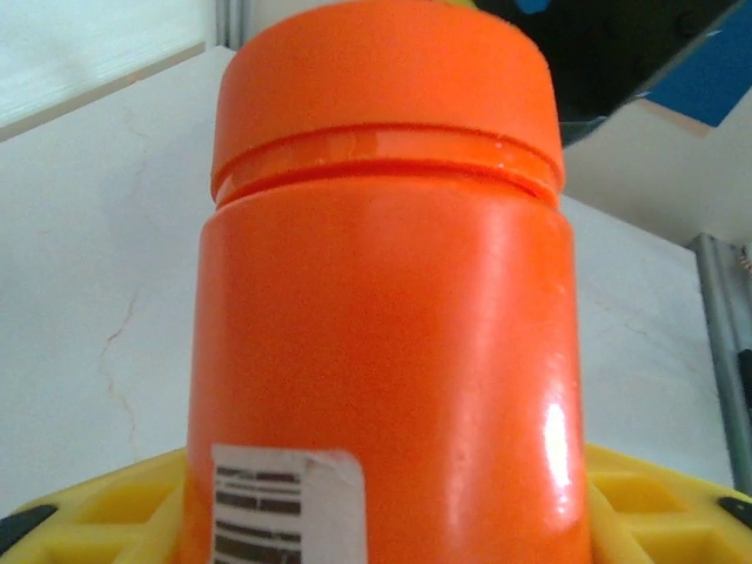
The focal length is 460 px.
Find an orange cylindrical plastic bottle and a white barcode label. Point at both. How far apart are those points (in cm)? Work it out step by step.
Orange cylindrical plastic bottle: at (384, 306), depth: about 5.0 cm
White barcode label: at (288, 505), depth: about 4.9 cm
Offset across the image: about 2.4 cm
Depth offset = 5.0 - 4.9 = 0.1 cm
Straight-line distance = sqrt(offset across the image^2 + depth offset^2) = sqrt(2.4^2 + 0.1^2) = 2.4 cm
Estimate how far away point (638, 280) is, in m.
0.52
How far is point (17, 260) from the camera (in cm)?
34.8
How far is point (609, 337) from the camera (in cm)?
44.5
